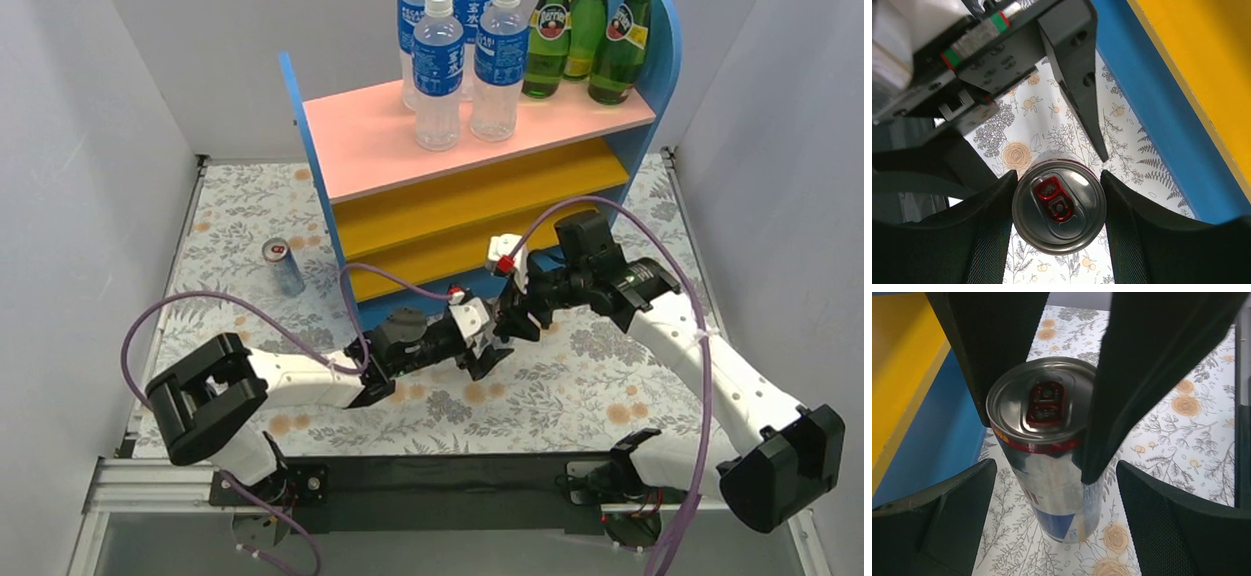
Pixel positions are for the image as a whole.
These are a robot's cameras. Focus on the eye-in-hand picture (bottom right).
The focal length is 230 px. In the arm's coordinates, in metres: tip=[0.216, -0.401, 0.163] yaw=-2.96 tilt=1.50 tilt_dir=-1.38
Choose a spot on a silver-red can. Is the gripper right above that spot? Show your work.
Silver-red can: at (1043, 481)
Spot straight below the gripper: (1054, 464)
Offset right in the picture ~ 0.000 m
Offset up in the picture ~ -0.029 m
Picture right, in the arm's axes = (cos(yaw), sin(yaw)) = (cos(-2.96), sin(-2.96)) = (-0.984, -0.181)
Picture up, in the arm's axes = (-sin(yaw), cos(yaw)) = (0.181, -0.984)
Move = offset right * picture right + offset up * picture up = 0.000 * (-0.984, -0.181) + (-0.029) * (0.181, -0.984) = (-0.005, 0.029) m
Goal = tip + move = (0.216, -0.401) + (-0.005, 0.029) = (0.211, -0.372) m
Distance to move = sqrt((-0.005)**2 + 0.029**2) = 0.029 m
Lined up (within 0.02 m)? 0.029 >= 0.02, so no
